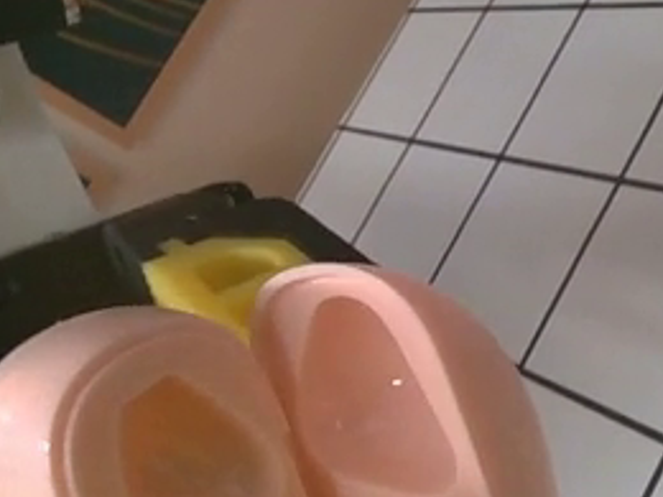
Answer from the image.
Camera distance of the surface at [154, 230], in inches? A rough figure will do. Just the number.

6

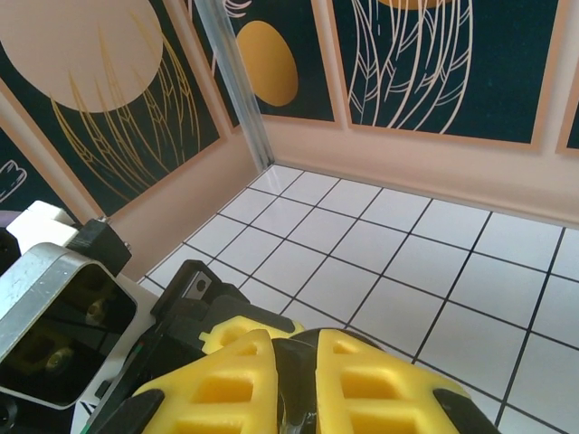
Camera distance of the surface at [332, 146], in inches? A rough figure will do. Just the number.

31

